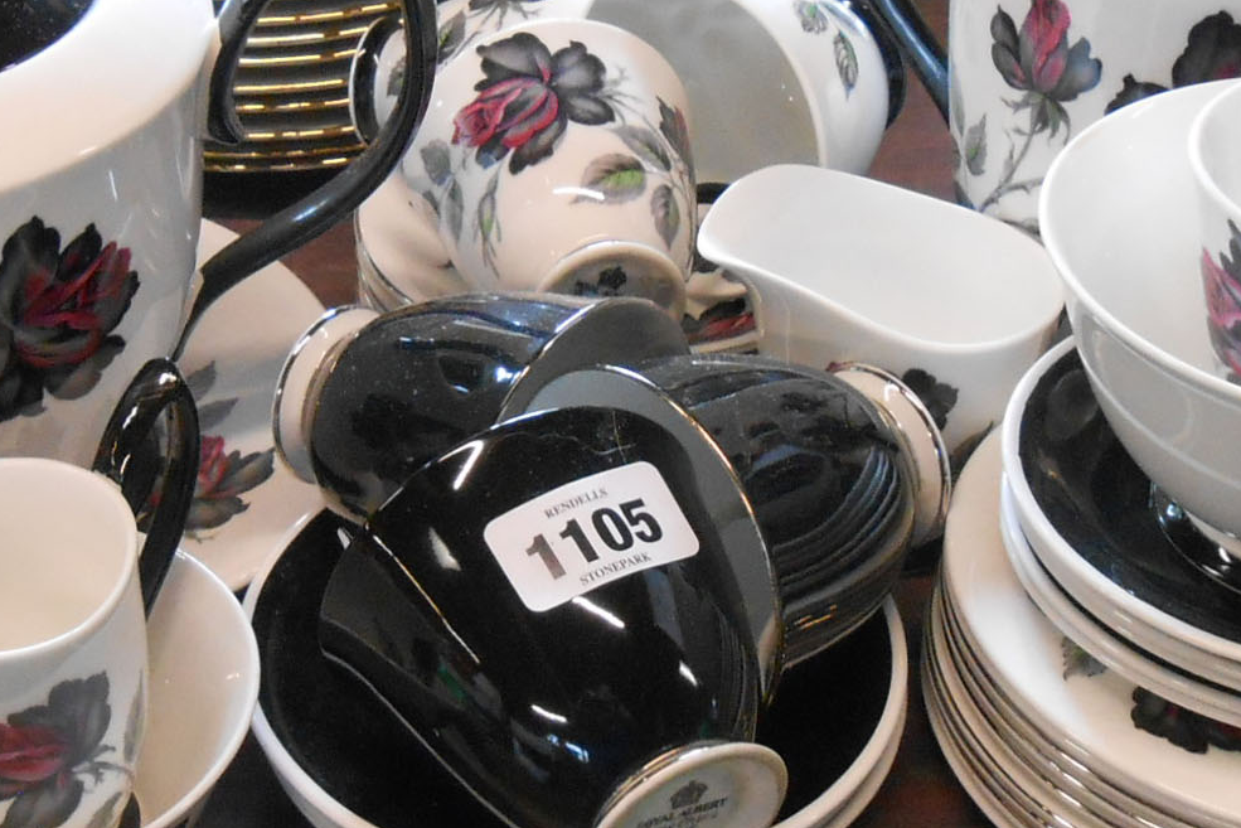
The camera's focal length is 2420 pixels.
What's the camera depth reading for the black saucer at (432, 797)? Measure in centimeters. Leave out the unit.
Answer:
51.8
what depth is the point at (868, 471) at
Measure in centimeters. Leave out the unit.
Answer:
52.5
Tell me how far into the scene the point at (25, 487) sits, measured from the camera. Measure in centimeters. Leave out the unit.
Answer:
51.7
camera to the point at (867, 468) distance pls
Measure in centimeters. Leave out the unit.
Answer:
52.5
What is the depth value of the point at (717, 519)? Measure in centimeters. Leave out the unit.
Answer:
49.5
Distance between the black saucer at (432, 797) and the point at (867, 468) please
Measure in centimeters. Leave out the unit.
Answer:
11.8
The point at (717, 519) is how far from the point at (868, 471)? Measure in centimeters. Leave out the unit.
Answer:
4.8
